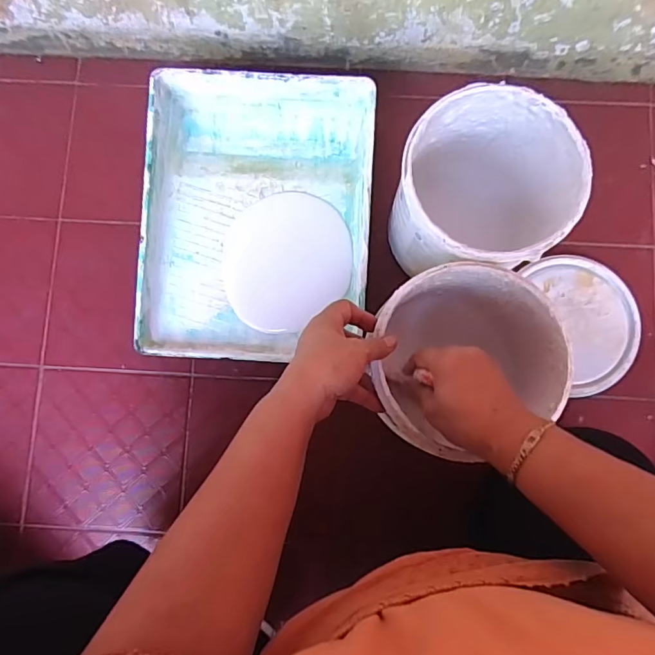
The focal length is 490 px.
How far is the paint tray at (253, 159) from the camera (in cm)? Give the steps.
Endpoints: (254, 71), (254, 360)
Actual span ≈ 37.2 cm
Apparent span = 360 − 71 = 289 px
Distance = focal length × actual span ÷ apparent span = 490 × 37.2 ÷ 289 = 63.1 cm
